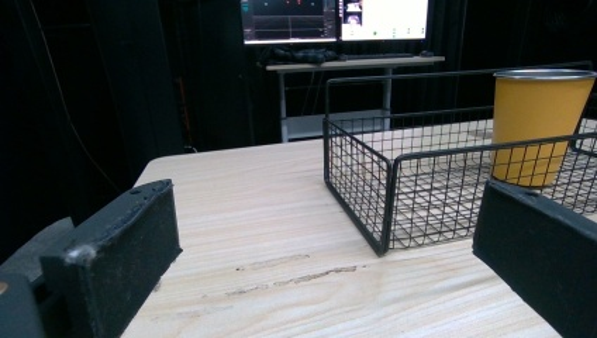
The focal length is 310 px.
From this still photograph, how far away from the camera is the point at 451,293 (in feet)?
0.649

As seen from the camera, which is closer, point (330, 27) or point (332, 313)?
point (332, 313)

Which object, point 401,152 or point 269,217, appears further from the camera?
point 401,152

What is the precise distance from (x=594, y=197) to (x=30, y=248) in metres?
1.936

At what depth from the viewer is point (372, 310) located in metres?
0.188

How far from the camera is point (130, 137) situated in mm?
1406

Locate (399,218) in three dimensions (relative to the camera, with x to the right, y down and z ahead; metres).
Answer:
(0.094, 0.047, 0.286)

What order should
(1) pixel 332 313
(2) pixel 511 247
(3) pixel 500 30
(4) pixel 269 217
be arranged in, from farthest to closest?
(3) pixel 500 30, (4) pixel 269 217, (1) pixel 332 313, (2) pixel 511 247

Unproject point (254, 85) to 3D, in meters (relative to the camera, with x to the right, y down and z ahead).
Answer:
(-0.303, -0.571, 2.075)

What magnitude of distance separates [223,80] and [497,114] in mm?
1854

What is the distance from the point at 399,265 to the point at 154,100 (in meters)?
1.432

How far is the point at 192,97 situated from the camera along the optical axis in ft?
6.474

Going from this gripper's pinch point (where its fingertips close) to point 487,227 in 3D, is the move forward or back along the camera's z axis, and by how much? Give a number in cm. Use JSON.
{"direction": "back", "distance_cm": 3.6}

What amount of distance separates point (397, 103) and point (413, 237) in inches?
85.09

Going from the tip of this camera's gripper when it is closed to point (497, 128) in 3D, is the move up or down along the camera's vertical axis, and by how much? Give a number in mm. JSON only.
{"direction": "up", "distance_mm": 51}

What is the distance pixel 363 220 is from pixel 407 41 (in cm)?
233.7

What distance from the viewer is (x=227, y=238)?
273 millimetres

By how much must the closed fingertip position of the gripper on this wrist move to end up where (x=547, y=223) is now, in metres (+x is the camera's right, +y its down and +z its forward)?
(0.041, 0.004, -0.052)

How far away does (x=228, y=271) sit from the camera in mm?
230

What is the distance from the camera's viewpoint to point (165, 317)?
191mm

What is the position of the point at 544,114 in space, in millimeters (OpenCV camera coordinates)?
(236, -52, 292)

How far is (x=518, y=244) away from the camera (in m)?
0.068

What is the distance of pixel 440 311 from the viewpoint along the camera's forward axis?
18.4 cm

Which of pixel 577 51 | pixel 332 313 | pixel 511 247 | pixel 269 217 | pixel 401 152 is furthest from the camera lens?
pixel 577 51

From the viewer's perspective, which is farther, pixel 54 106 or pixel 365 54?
pixel 365 54

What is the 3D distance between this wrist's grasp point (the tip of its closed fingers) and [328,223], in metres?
0.181

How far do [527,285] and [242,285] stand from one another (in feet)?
0.598
